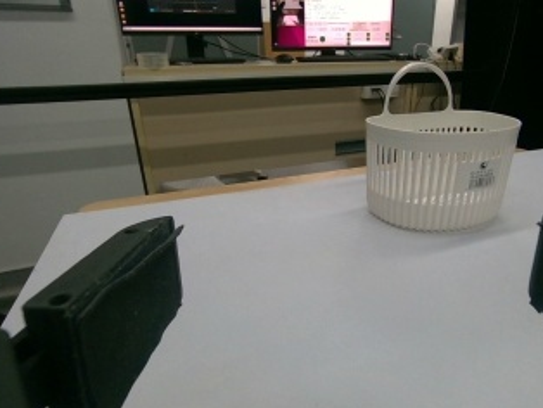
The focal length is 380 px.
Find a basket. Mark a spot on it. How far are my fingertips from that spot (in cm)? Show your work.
Where the fingertips would meet: at (345, 232), depth ≈ 11.4 cm
Basket: at (438, 153), depth ≈ 34.1 cm
Forward = object depth − fingertip depth = 34.1 − 11.4 = 22.7 cm
Right of the fingertips ≈ 10.4 cm
Down from the fingertips ≈ -5.7 cm
Total distance = √(forward² + right² + down²) = √(22.7² + 10.4² + (-5.7)²) = 25.6 cm
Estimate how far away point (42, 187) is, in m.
1.279
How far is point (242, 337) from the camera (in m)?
0.242
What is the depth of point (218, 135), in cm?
147.6
